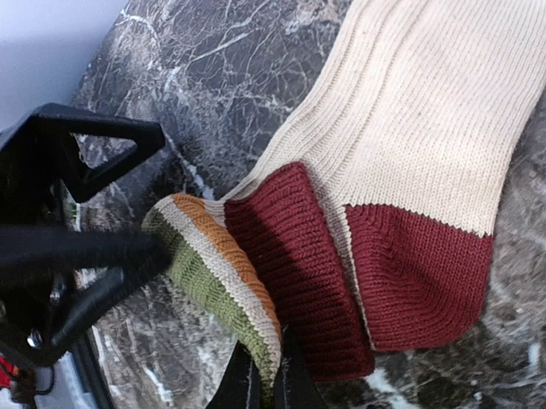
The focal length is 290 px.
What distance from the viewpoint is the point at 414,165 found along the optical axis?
0.080 metres

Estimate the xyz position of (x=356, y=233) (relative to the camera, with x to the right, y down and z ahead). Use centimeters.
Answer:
(2.8, 0.9, 8.7)

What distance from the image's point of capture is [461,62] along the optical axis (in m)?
0.074

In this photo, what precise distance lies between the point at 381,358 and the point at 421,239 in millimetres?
43

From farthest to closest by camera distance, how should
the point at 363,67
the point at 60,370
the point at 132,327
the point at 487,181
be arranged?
1. the point at 60,370
2. the point at 132,327
3. the point at 363,67
4. the point at 487,181

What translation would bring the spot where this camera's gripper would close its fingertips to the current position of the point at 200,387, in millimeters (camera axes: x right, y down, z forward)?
(-34, 42, 34)

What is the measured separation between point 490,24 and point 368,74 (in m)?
0.053

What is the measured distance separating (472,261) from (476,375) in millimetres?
38

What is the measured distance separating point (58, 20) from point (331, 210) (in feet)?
1.384

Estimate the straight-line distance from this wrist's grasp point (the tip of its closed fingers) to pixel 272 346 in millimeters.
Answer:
29

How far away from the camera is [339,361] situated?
8.0 centimetres

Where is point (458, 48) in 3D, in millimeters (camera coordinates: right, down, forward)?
(66, -53, 74)

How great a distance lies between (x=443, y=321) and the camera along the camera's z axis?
0.068m

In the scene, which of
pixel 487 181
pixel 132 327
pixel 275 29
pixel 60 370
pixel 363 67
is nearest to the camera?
pixel 487 181

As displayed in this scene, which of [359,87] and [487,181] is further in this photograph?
[359,87]

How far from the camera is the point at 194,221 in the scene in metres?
0.097

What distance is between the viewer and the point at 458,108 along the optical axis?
0.241 feet

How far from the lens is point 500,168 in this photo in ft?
0.216

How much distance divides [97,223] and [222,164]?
0.144 meters

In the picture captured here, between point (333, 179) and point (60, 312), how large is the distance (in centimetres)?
11.5

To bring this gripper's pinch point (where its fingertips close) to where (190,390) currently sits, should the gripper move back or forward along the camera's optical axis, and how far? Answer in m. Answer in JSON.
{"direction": "forward", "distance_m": 0.038}

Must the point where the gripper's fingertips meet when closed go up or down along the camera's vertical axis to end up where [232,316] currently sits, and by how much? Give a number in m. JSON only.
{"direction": "up", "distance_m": 0.021}

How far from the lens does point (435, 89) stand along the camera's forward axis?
3.09 inches

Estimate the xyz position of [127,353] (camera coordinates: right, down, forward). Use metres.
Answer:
(-0.096, 0.104, 0.170)

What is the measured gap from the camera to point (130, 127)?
138 millimetres

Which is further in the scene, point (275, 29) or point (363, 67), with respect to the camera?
point (275, 29)

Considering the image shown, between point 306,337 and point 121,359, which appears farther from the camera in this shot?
point 121,359
